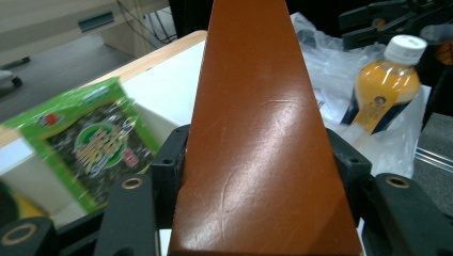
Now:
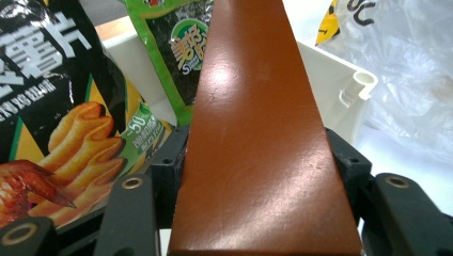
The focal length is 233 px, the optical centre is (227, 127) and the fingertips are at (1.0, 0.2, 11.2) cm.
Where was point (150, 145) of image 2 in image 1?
out of view
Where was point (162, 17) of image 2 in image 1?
[65, 131]
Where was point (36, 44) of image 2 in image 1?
out of view
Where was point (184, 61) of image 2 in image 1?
[92, 164]
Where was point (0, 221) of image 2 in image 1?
out of view
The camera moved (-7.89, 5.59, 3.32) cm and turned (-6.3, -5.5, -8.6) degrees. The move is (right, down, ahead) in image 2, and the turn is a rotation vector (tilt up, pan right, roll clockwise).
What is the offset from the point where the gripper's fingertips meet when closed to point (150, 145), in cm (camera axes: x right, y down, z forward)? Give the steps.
Same point in image 1: out of view, so can't triangulate
Depth ≈ 19.3 cm
Right of the camera = (x - centre x) × depth / focal length = (150 - 227) × 19.3 / 233 = -6.4 cm
Down from the camera = (y - centre y) × depth / focal length = (145 - 127) × 19.3 / 233 = 1.5 cm
From the fingertips = (right, down, depth) - fingertips = (-6.4, 1.5, 19.3) - (1.0, 0.2, 11.2) = (-7.4, 1.3, 8.1) cm
Is that point where the fingertips would close? no
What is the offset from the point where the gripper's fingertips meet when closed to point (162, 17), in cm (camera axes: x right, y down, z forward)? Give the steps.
Same point in image 1: (65, 131)
Lens distortion: small
Corrected for the turn = (65, 131) rotated by (6.3, 5.5, 8.6) degrees = (98, 84)
Shift in y = 84 - 17 = 67 px
Pixels from centre = 84 - 127 = -43 px
Depth = (focal length × move down - pixels from centre × move ahead) / shift = (233 × 5.59 - (-43) × 3.32) / 67 = (1302.47 - (-142.76)) / 67 = 1445.23 / 67 = 21.6 cm
Right of the camera ≈ -6.0 cm
Down from the camera ≈ -10.3 cm
From the fingertips = (right, down, depth) - fingertips = (-6.0, -10.3, 21.6) - (1.0, 0.2, 11.2) = (-7.0, -10.5, 10.4) cm
Is that point where the fingertips would close? no
